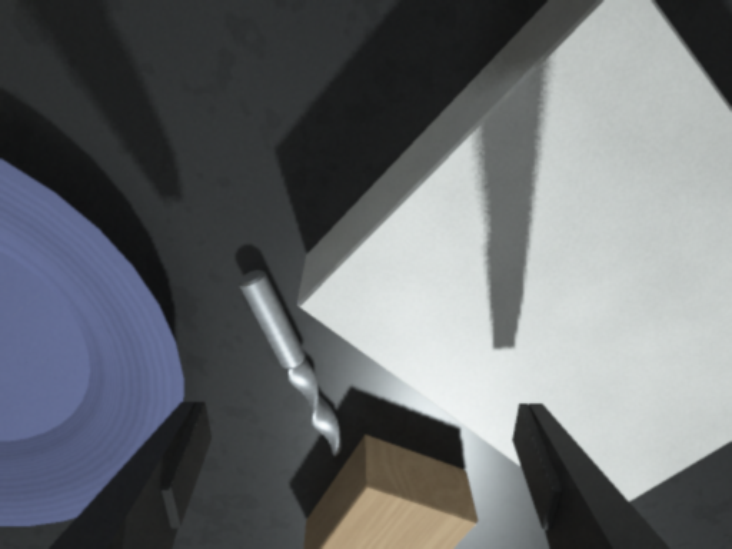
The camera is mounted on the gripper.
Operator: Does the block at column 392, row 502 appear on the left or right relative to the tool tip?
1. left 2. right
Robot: 2
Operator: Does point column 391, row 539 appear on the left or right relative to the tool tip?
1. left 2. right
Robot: 2
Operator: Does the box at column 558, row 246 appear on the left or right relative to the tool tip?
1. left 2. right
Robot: 2
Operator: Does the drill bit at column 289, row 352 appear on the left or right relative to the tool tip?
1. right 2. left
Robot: 2
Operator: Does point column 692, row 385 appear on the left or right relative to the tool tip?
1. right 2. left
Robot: 1
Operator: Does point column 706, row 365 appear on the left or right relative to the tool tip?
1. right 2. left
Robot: 1
